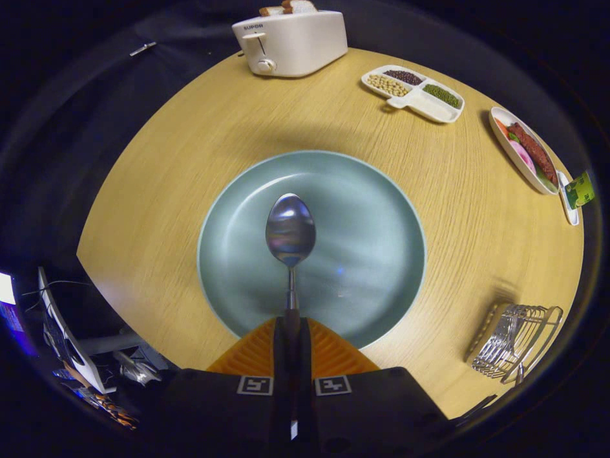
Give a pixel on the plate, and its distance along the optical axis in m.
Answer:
[367,211], 0.192 m

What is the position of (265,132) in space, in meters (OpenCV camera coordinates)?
(-0.049, -0.142, 0.242)

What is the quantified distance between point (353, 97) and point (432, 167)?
16.8 cm

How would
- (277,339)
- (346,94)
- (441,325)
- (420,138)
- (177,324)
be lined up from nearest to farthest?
(277,339) < (441,325) < (177,324) < (420,138) < (346,94)

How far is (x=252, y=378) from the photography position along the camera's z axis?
0.06m

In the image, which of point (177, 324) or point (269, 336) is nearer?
point (269, 336)

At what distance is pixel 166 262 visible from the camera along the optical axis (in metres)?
0.20

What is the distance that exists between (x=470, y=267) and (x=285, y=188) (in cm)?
21.7

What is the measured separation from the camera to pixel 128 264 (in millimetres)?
209

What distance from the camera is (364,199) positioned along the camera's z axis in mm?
194

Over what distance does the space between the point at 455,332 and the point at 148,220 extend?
1.292ft

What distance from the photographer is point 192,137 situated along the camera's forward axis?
0.26 m

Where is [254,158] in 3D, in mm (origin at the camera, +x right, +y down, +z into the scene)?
(-57, -95, 229)

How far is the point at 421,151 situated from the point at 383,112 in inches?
3.38

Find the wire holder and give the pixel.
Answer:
(513, 343)

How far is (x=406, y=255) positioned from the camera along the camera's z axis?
0.571 ft

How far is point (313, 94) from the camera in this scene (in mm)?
263

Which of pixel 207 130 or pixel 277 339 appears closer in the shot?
pixel 277 339

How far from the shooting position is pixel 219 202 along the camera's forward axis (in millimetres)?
187

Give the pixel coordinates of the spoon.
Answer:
(290,230)
